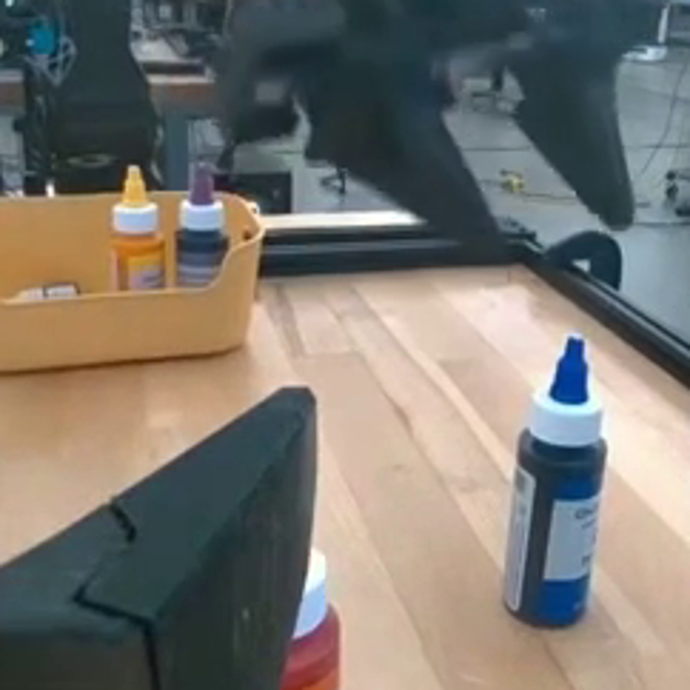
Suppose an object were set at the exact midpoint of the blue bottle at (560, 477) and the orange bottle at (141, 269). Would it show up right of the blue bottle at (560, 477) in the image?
no
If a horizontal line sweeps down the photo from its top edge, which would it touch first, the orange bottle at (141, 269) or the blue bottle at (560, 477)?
the orange bottle
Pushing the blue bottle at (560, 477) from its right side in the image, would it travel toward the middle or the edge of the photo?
the middle
